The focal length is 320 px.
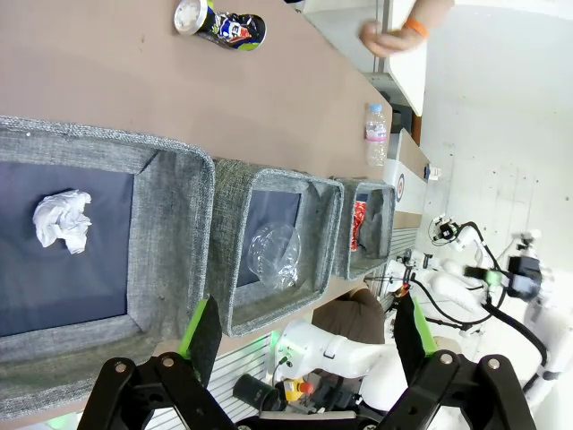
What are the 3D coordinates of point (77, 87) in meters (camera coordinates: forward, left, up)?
(0.241, 0.201, 0.124)

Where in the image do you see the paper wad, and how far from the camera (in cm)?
[63,219], 23.1 cm

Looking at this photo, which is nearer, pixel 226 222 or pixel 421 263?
pixel 226 222

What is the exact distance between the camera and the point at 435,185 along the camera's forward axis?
3.305 m

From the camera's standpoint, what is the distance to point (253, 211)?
0.497 meters

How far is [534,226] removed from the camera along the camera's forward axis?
2.599m

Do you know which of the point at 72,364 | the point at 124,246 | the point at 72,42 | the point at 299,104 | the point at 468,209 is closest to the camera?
the point at 72,42

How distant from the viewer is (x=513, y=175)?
2.738m

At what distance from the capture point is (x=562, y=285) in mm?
524

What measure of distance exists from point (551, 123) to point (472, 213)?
131.8 centimetres

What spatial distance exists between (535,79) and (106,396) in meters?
3.118

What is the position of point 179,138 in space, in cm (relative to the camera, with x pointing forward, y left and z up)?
(36.1, 13.1, 9.6)

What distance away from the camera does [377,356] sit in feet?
2.766

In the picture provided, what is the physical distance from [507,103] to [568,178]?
0.987 m

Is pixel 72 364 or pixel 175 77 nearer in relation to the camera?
pixel 72 364

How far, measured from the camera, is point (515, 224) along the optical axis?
2.738 metres

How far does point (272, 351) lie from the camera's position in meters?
0.903

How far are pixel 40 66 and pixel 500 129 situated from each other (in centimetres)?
360.6
